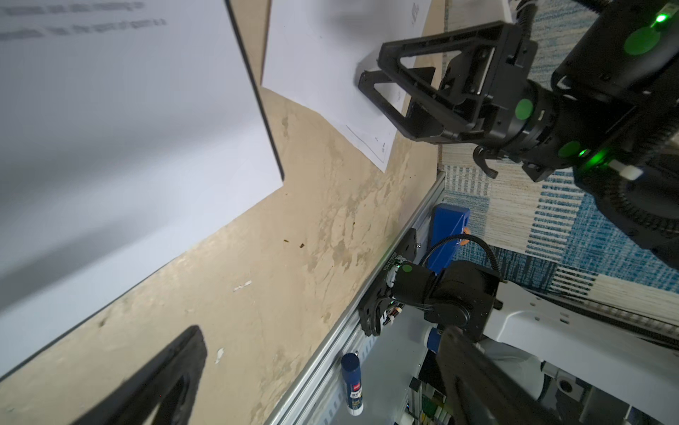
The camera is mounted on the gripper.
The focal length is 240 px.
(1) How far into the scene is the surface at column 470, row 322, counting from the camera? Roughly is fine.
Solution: about 308 millimeters
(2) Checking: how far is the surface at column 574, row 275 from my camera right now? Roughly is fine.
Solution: about 526 millimeters
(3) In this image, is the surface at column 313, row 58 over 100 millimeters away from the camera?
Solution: yes
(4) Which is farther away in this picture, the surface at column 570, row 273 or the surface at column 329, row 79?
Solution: the surface at column 570, row 273
